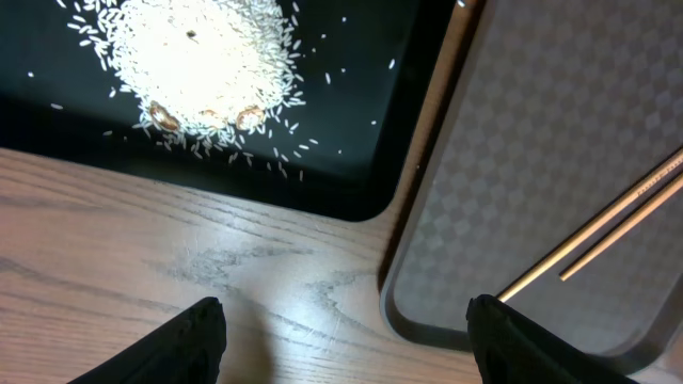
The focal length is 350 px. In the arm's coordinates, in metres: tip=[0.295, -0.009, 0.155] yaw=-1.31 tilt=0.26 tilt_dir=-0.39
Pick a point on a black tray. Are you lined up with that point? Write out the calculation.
Black tray: at (390, 30)
Going straight down, the gripper lands at: (308, 183)
Offset right in the image ≈ 0.056 m
Offset up in the image ≈ 0.104 m
Image right, in the arm's axes = (cos(yaw), sin(yaw)) = (cos(-1.31), sin(-1.31)) = (0.258, -0.966)
Image up, in the arm's axes = (-sin(yaw), cos(yaw)) = (0.966, 0.258)
Move = offset right × image right + offset up × image up = 0.056 × (0.258, -0.966) + 0.104 × (0.966, 0.258) = (0.115, -0.027) m
Goal = tip + move = (0.295, -0.009) + (0.115, -0.027) = (0.410, -0.036) m
Length of the move = √(0.115² + (-0.027)²) = 0.118 m
Lined up (within 0.02 m)? 0.118 ≥ 0.02, so no
